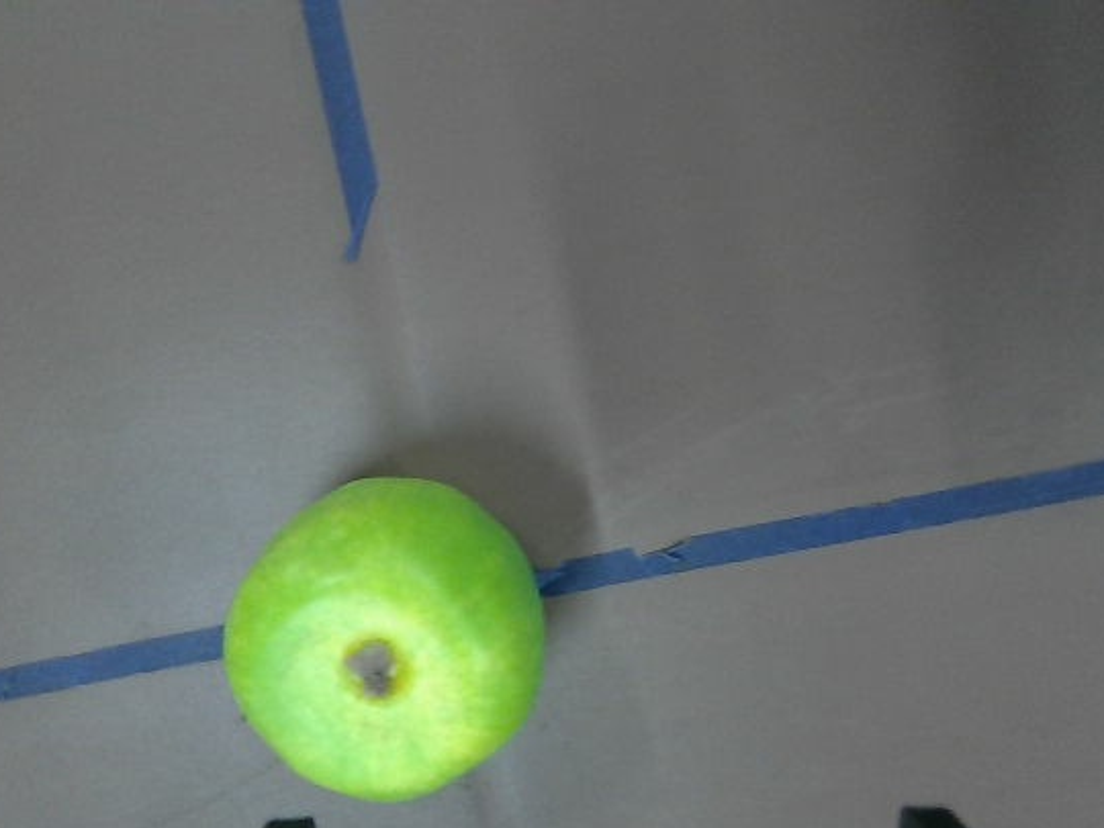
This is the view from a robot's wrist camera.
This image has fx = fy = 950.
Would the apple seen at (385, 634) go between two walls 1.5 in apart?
no
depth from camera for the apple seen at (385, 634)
approximately 21.2 cm
